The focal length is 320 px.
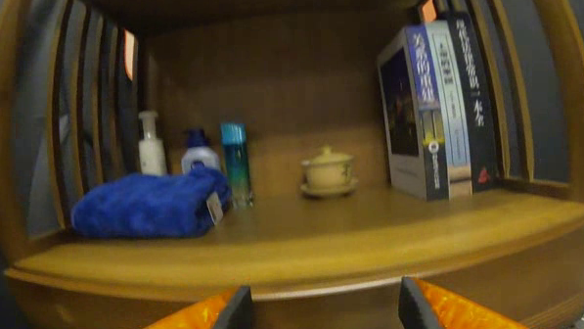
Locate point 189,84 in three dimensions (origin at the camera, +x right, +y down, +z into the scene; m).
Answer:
(-0.198, -0.172, 0.573)

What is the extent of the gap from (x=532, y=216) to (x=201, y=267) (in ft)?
0.98

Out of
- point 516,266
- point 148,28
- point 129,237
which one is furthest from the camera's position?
point 148,28

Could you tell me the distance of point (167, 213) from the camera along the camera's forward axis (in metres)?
0.32

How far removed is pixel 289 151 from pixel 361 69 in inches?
8.74

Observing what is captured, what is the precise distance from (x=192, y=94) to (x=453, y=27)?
46.4 centimetres

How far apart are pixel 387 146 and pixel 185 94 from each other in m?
0.39

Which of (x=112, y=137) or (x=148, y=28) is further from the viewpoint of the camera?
(x=148, y=28)

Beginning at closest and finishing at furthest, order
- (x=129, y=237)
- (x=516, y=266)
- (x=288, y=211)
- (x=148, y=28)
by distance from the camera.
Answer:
(x=516, y=266)
(x=129, y=237)
(x=288, y=211)
(x=148, y=28)

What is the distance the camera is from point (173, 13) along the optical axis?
0.49m

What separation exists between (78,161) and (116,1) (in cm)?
29.1

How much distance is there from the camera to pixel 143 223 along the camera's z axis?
31.9 cm

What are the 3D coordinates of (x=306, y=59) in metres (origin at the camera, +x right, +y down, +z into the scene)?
(0.024, -0.224, 0.565)

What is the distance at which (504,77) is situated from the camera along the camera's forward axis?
326 millimetres

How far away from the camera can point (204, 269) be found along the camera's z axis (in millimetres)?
237

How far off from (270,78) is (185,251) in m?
0.40

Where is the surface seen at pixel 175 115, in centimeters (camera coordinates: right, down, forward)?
(-22.3, -10.6, 57.8)

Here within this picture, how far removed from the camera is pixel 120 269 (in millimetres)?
237

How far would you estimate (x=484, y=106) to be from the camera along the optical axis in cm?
35.7

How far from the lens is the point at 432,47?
0.35 meters

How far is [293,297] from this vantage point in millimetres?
184

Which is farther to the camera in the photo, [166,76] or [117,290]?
[166,76]

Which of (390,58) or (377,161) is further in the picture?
(377,161)
